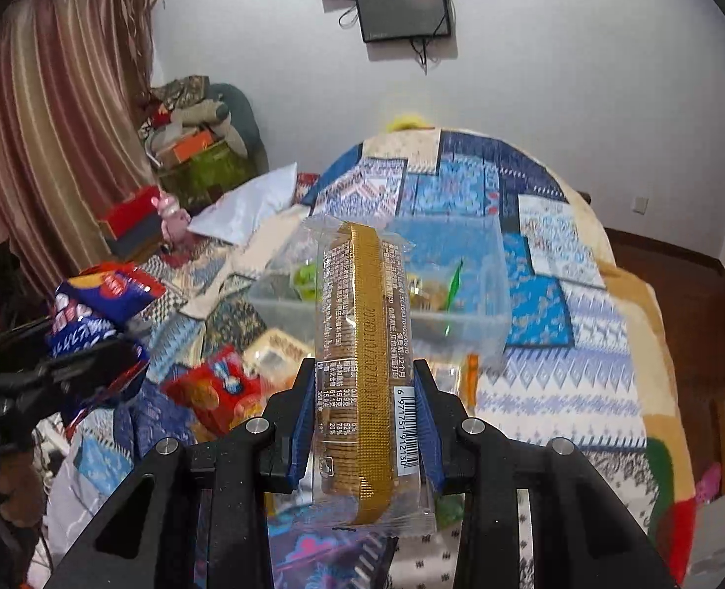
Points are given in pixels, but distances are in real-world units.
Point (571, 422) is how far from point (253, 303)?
distance from point (253, 303) to point (571, 422) is roughly 32.2 centimeters

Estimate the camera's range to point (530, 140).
Relative to the camera, point (530, 140) sits at a depth of 112.6 centimeters.

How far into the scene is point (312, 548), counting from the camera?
Point (312, 548) appears at a camera distance of 16.7 centimeters.

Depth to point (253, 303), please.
Point (253, 303) appears at a camera distance of 29.6 centimeters.

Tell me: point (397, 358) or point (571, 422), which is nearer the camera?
Between point (397, 358) and point (571, 422), the one more in the foreground is point (397, 358).

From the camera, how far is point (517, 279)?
The distance from the camera to point (517, 279) is 35.1 centimeters.

